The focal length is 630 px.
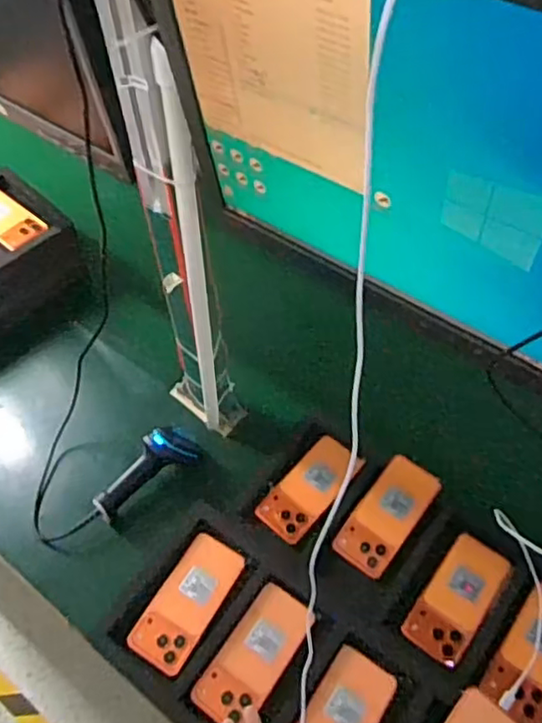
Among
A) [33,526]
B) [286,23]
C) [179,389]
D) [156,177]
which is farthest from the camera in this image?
[179,389]

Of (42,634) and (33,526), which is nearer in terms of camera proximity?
(33,526)

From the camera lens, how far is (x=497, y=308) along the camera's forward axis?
1.552ft

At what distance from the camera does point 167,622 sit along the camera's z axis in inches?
30.44

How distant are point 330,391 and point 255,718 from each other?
0.442 m

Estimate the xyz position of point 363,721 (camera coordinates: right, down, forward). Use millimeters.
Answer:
(102, 399, 699)

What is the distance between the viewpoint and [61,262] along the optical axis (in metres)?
1.088

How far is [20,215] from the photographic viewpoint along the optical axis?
3.571 ft

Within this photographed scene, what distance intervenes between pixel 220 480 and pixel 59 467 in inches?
9.87

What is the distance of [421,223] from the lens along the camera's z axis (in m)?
0.445

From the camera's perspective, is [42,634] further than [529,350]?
Yes

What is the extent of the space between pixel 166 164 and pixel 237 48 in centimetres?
18.7

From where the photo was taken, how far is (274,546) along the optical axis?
836 mm

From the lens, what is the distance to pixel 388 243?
19.47 inches

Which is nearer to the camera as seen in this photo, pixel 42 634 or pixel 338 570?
pixel 338 570

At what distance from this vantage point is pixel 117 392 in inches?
40.00

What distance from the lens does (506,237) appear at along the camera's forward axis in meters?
0.404

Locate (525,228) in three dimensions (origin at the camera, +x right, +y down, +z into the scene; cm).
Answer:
(15.5, -8.2, 38.7)

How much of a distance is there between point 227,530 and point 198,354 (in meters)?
0.242

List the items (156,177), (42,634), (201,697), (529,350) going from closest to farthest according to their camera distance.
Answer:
(529,350), (156,177), (201,697), (42,634)

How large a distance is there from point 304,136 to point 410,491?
56.2 centimetres

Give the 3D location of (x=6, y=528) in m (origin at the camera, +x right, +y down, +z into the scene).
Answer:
(-0.391, 0.246, 0.918)

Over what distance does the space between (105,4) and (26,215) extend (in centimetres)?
66.4
